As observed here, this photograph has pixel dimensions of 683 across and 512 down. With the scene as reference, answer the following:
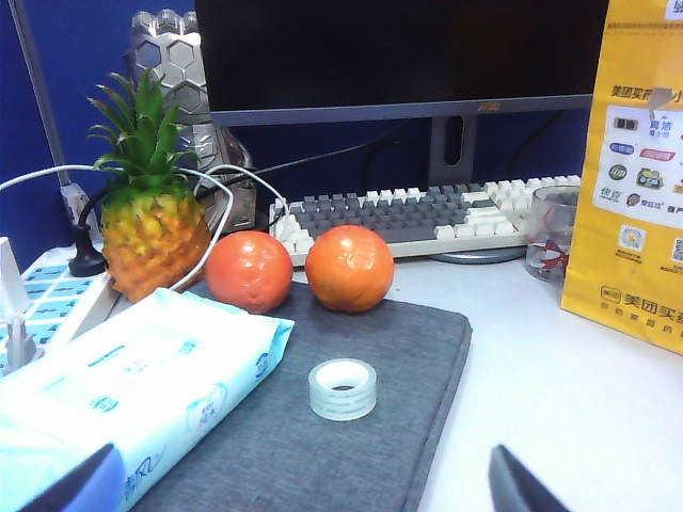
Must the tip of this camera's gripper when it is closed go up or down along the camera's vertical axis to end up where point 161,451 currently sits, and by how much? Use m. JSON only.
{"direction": "down", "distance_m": 0.068}

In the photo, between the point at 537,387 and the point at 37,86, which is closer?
the point at 537,387

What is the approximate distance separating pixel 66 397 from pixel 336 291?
0.208m

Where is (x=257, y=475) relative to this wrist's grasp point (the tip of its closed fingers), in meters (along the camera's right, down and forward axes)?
(-0.044, 0.087, 0.185)

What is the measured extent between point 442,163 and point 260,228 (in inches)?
10.67

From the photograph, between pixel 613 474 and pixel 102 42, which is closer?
pixel 613 474

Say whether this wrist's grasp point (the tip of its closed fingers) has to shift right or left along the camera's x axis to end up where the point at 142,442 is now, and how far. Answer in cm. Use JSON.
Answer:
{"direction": "left", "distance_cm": 10.0}

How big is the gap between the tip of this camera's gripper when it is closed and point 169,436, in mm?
206

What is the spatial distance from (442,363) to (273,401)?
13.0 centimetres

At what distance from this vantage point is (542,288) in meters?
0.525

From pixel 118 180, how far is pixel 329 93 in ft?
0.758

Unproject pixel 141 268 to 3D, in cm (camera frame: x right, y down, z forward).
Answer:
(-20.2, 1.1, 47.0)

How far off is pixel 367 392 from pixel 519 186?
453mm

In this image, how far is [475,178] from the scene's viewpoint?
719 millimetres

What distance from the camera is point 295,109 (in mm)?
524

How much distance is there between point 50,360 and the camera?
31.1 cm

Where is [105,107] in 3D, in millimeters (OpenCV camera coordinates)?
(-223, -136, 442)

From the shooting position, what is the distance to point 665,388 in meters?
0.373

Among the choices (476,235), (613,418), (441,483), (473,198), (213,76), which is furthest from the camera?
(473,198)

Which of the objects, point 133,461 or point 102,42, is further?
point 102,42

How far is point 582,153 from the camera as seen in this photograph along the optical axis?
2.406ft

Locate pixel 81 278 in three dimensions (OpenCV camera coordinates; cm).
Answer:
(-27.6, 2.2, 50.0)

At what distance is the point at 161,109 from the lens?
1.526 ft

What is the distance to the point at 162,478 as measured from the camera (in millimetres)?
279

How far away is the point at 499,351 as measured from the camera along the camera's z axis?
423 millimetres

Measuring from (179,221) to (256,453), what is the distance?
10.26 inches

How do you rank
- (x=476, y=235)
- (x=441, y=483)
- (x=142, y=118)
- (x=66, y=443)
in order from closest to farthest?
(x=66, y=443) < (x=441, y=483) < (x=142, y=118) < (x=476, y=235)
